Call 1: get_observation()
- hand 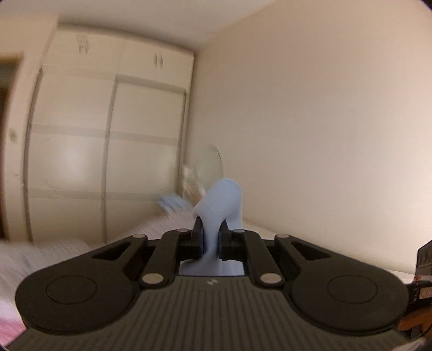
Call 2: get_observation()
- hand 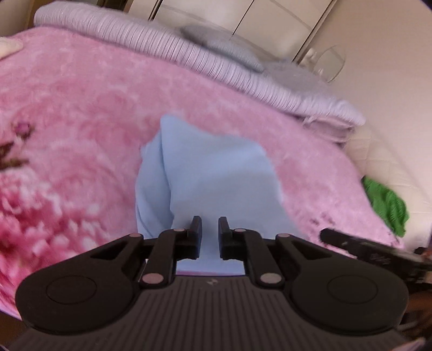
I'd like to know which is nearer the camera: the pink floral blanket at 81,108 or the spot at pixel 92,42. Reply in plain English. Between the spot at pixel 92,42 and the pink floral blanket at 81,108, the nearer to the camera turns out to be the pink floral blanket at 81,108.
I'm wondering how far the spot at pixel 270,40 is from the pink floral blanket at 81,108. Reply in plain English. The pink floral blanket at 81,108 and the spot at pixel 270,40 are 2.34 metres apart.
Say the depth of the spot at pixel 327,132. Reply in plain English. The depth of the spot at pixel 327,132 is 1.10 metres.
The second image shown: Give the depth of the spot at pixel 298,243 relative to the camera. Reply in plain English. The image puts the spot at pixel 298,243 at a depth of 0.08 metres.
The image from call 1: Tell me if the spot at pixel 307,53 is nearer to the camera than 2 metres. Yes.
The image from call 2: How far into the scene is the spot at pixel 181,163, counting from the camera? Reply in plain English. The spot at pixel 181,163 is at a depth of 0.23 metres.
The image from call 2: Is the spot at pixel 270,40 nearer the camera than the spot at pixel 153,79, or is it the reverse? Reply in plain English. Out of the spot at pixel 270,40 and the spot at pixel 153,79, closest to the camera is the spot at pixel 153,79.
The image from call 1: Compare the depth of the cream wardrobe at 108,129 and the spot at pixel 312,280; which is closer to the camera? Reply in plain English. In the comparison between the cream wardrobe at 108,129 and the spot at pixel 312,280, the closer to the camera is the spot at pixel 312,280.
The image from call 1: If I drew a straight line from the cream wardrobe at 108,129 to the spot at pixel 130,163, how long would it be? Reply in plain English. The straight-line distance between the cream wardrobe at 108,129 and the spot at pixel 130,163 is 0.42 metres.
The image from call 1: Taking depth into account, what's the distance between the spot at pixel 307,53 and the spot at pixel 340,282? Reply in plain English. The direct distance between the spot at pixel 307,53 and the spot at pixel 340,282 works out to 1.42 metres.
